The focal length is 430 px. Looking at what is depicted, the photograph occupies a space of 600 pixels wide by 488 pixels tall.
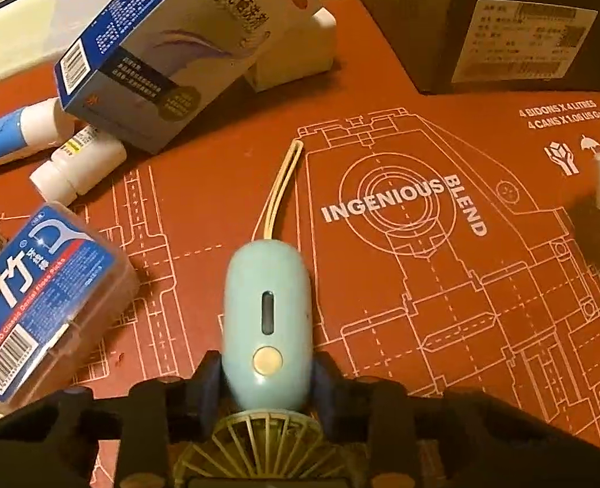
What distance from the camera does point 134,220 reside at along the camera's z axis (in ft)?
0.644

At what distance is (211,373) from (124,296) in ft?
0.213

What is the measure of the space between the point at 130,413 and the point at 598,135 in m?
0.323

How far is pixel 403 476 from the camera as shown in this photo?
63 millimetres

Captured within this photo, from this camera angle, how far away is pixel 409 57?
0.804 ft

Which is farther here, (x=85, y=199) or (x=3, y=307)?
(x=85, y=199)

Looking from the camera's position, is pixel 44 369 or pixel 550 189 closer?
pixel 44 369

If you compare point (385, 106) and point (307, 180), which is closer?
point (307, 180)

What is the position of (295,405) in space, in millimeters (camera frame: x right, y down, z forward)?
(-1, 52, 132)

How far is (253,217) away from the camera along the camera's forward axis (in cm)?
20.0

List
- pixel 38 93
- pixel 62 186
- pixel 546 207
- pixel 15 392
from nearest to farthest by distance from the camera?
pixel 15 392 → pixel 62 186 → pixel 546 207 → pixel 38 93

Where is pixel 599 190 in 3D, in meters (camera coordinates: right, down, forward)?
(0.139, -0.026, 0.163)

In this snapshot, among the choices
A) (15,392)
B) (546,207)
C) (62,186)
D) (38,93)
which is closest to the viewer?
(15,392)

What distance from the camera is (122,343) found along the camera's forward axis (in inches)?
6.65

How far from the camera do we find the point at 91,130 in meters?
0.188

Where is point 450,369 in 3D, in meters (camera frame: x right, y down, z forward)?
(0.066, 0.053, 0.172)

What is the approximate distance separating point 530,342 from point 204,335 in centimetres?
15.0

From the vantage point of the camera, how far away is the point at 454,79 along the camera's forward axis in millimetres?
237

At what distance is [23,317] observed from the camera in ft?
0.455

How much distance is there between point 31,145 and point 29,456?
0.644ft

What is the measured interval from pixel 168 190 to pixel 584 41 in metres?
0.280

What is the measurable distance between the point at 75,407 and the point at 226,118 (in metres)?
0.182

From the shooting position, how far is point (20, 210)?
196 millimetres
